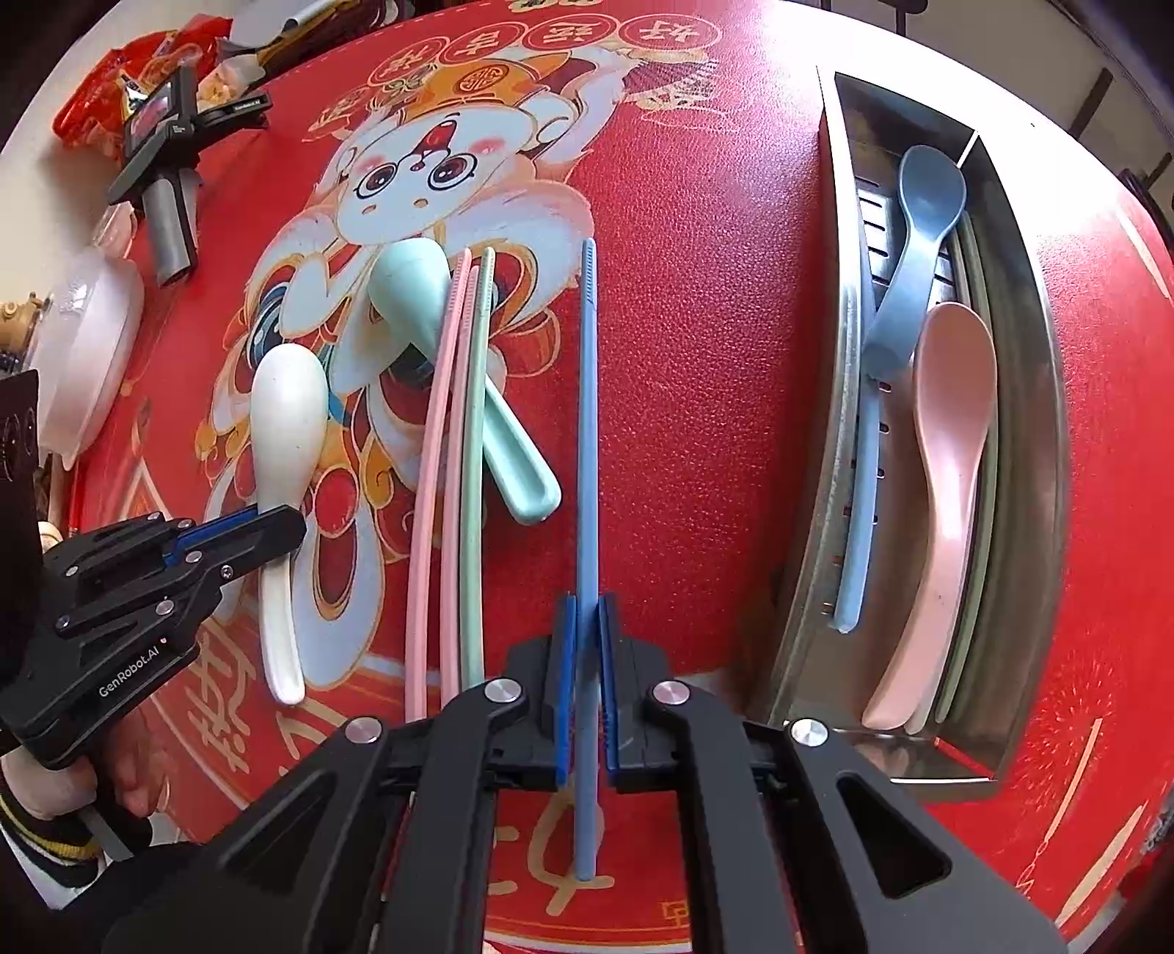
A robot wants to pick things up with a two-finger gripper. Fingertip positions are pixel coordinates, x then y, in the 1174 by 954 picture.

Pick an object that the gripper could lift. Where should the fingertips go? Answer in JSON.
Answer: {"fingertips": [[406, 455], [568, 414]]}

